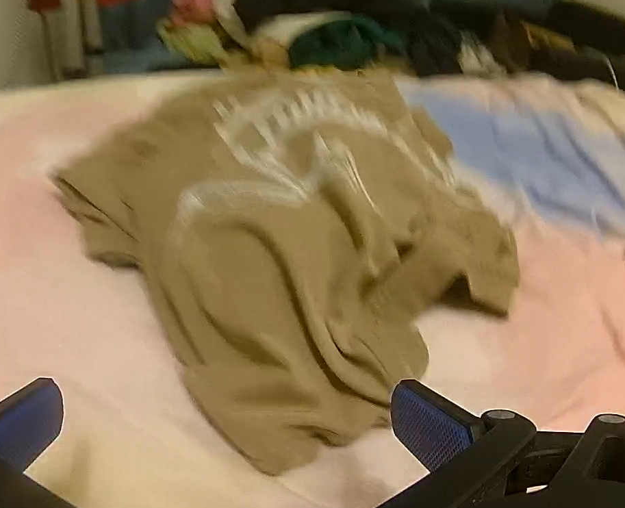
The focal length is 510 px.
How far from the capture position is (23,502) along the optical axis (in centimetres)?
5.9

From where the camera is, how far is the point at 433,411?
112 mm

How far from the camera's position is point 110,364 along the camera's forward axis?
182 mm

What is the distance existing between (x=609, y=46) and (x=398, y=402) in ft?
5.734

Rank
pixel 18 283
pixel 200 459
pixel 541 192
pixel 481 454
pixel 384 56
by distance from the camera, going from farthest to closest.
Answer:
pixel 384 56 > pixel 541 192 > pixel 18 283 > pixel 200 459 > pixel 481 454

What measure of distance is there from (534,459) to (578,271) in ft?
0.759

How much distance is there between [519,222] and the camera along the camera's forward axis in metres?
0.311

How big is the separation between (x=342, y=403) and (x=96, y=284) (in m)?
0.120

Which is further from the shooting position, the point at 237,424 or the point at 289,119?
the point at 289,119

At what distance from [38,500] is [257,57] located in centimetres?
112.6

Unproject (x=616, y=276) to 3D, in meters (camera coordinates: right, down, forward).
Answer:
(0.195, 0.013, 0.285)

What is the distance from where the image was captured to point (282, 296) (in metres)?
0.194

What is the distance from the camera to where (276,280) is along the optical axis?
195mm

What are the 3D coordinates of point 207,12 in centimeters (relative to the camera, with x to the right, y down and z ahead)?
(-23.4, -57.8, 111.2)

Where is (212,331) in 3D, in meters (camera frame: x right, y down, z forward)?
(-0.038, 0.029, 0.191)

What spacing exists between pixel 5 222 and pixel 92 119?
0.136m

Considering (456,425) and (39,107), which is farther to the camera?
(39,107)

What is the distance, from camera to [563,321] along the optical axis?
24.6 centimetres

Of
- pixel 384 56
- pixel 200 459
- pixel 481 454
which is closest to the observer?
pixel 481 454

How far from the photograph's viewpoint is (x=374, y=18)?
1062 millimetres

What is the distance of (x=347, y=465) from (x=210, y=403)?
52 mm

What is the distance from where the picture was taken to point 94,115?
35.5 cm

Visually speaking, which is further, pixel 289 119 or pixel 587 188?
pixel 587 188
